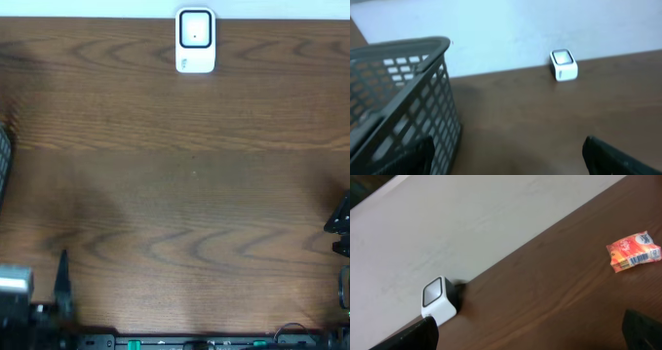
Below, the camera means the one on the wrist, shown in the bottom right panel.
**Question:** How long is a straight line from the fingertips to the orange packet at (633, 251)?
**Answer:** About 26.7 cm.

